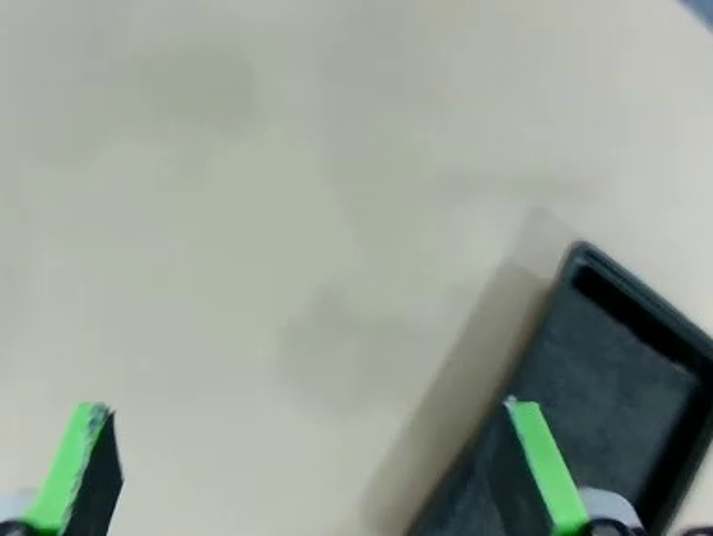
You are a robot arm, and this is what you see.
How far does the point at 81,243 lie from the point of view of this shot?
31.1 centimetres
How far from the point at 430,359 is the point at 32,60?
26.1 centimetres
What is the depth value of the point at 346,508?
32.8 centimetres
Give me the depth of the point at 551,318.
33.3 centimetres
How far is the point at 430,359 from where the picture was taken?
34.3 centimetres
How far from the point at 551,318 is the point at 32,249?
26.3 centimetres
distance from camera to the point at 32,249?
30.5 centimetres
